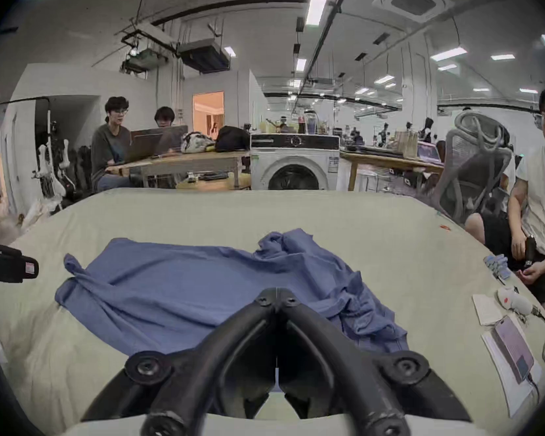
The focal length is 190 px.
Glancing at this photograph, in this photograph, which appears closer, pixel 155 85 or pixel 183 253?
pixel 183 253

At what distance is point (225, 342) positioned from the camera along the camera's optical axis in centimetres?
6.6

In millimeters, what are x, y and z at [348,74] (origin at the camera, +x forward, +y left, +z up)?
(5937, -3232, 6095)

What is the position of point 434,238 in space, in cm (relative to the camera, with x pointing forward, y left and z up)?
(44.4, -51.2, -7.4)

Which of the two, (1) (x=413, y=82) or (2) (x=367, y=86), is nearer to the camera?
(1) (x=413, y=82)

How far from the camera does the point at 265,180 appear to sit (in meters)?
1.22

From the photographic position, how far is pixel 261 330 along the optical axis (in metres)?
0.08

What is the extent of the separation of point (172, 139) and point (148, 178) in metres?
0.37

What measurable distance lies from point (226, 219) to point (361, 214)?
473 mm

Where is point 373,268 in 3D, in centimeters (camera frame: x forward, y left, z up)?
(35.9, -21.8, -11.1)

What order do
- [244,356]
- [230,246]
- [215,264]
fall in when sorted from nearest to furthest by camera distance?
1. [244,356]
2. [215,264]
3. [230,246]

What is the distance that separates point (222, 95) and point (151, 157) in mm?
5264

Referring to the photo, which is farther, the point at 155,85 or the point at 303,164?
the point at 155,85

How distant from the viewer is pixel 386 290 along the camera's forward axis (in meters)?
0.30

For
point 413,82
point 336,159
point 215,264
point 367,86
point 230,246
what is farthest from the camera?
point 367,86

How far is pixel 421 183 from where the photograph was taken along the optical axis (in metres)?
1.13

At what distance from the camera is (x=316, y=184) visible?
1.23 meters

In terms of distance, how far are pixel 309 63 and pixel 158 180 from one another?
711.1cm

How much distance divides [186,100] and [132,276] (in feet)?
21.48

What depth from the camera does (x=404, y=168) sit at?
1.10 meters

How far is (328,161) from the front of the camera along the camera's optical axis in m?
1.14

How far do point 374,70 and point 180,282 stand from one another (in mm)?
8862

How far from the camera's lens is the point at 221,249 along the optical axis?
404 mm
